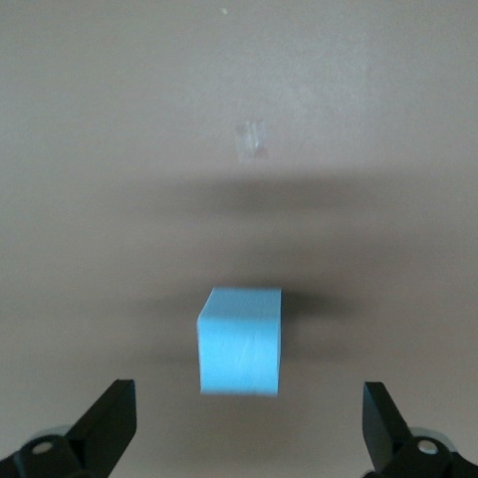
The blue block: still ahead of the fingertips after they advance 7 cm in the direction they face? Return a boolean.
true
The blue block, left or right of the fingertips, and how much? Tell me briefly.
1.4 cm left.
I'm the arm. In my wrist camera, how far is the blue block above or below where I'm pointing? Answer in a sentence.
Move 0.3 cm up.
